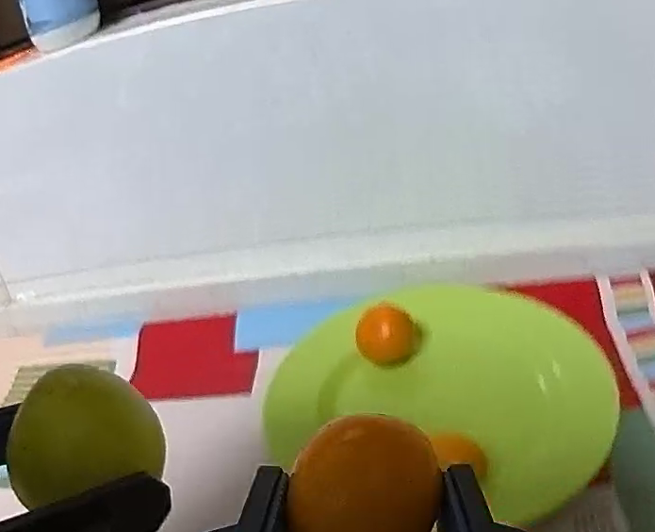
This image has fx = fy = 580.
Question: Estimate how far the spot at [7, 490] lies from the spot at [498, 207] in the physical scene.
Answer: approx. 423 mm

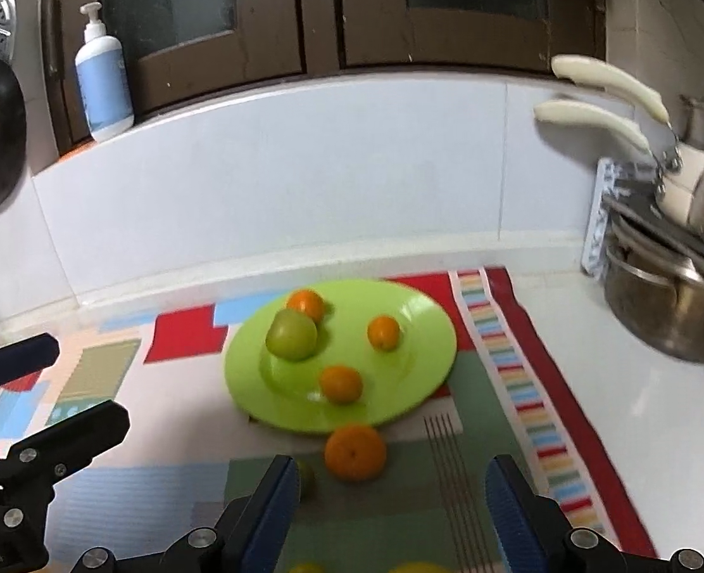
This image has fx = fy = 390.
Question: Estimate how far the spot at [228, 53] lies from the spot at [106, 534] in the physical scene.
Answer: approx. 511 mm

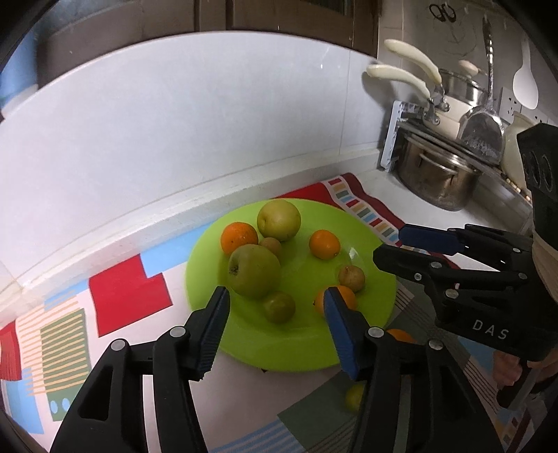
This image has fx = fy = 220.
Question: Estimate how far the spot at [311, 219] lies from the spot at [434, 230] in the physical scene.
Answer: approx. 164 mm

